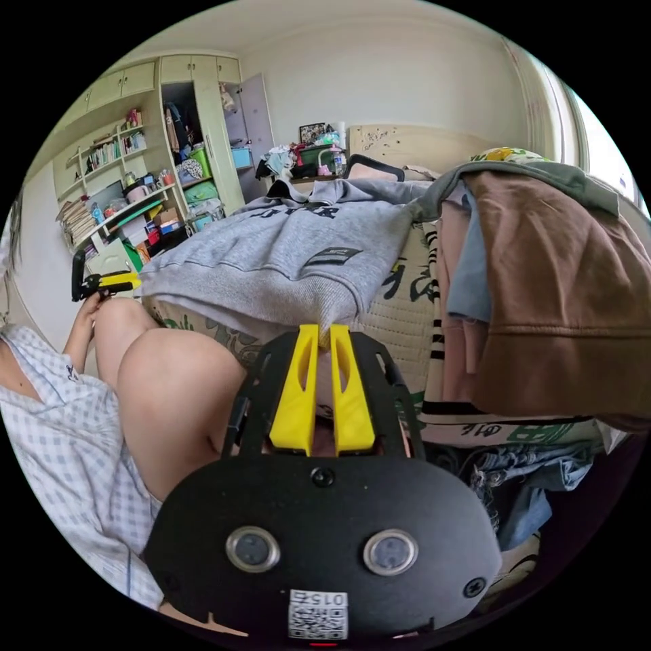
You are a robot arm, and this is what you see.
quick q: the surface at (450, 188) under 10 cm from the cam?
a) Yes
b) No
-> b
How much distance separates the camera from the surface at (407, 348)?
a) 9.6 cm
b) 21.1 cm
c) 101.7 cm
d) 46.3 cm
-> b
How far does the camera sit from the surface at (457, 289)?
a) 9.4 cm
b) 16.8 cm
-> b
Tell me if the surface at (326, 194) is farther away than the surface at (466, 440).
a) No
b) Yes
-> b
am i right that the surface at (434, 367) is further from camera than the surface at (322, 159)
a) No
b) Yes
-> a
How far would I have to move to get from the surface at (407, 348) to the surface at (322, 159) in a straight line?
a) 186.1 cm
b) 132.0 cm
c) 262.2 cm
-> c
